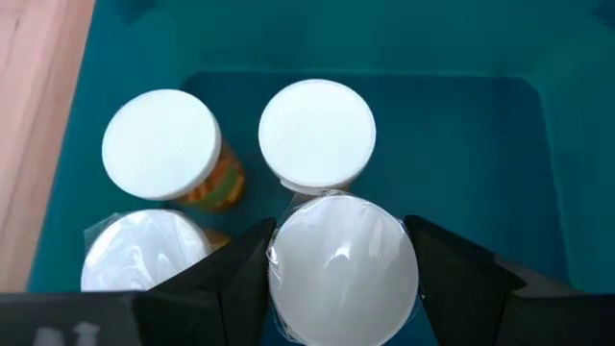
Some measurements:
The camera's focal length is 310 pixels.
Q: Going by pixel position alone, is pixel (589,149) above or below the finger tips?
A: Above.
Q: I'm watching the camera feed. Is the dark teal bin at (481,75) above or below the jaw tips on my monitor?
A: Above.
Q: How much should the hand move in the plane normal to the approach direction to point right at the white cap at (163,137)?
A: 2.7 inches left; 1.1 inches up.
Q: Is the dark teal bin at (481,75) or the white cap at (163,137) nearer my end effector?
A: The white cap.
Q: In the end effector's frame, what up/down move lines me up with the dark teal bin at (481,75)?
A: 1.9 inches up.
